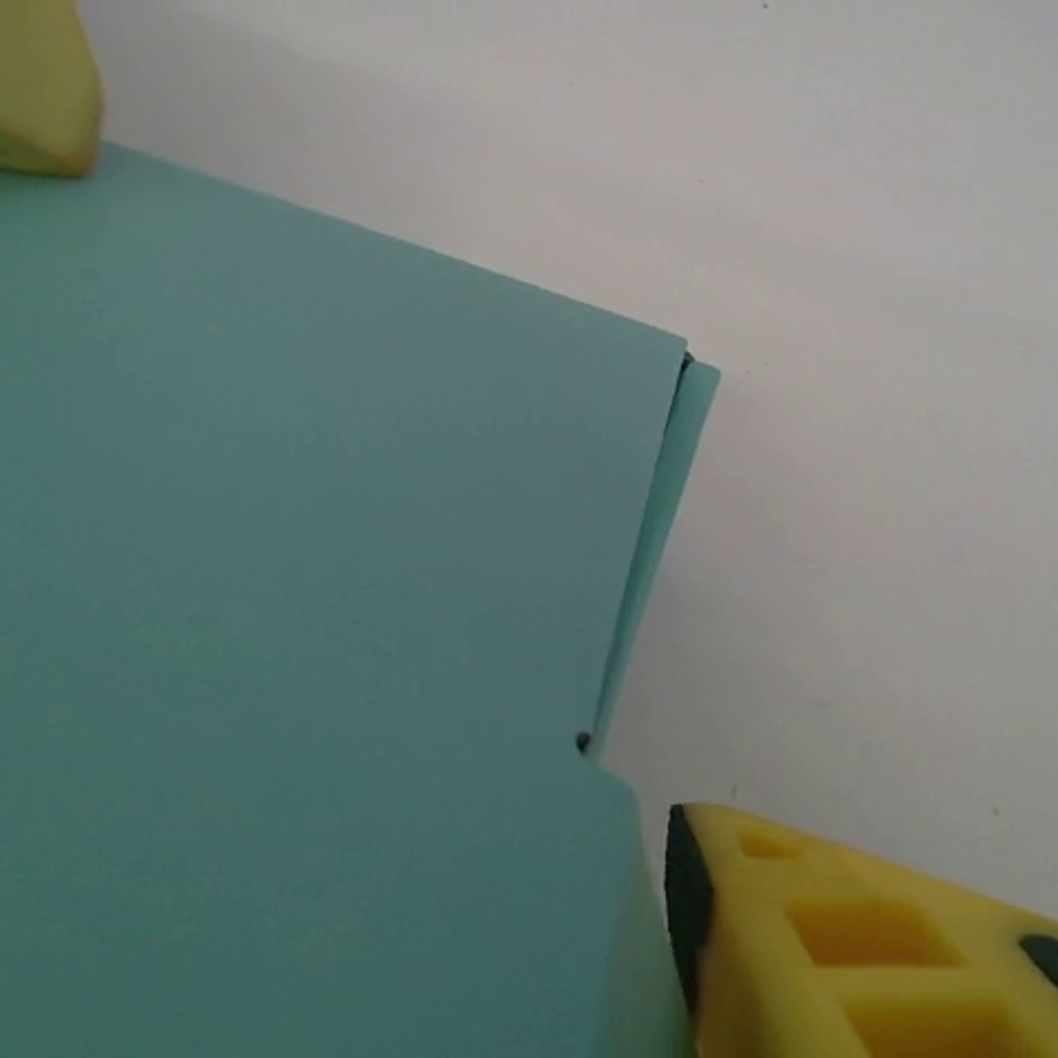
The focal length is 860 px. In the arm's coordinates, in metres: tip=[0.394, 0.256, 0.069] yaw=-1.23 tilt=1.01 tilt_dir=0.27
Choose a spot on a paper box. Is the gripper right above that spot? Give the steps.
Paper box: at (212, 620)
Going straight down, the gripper lands at: (553, 854)
Offset right in the picture ≈ -0.040 m
Offset up in the picture ≈ 0.025 m
Picture right, in the arm's axes = (cos(yaw), sin(yaw)) = (cos(-1.23), sin(-1.23)) = (0.334, -0.942)
Picture up, in the arm's axes = (-sin(yaw), cos(yaw)) = (0.942, 0.334)
Move = offset right · picture right + offset up · picture up = -0.040 · (0.334, -0.942) + 0.025 · (0.942, 0.334) = (0.010, 0.046) m
Goal = tip + move = (0.394, 0.256) + (0.010, 0.046) = (0.404, 0.302) m
Length of the move = √(0.010² + 0.046²) = 0.047 m
Lined up (within 0.02 m)? 0.047 ≥ 0.02, so no
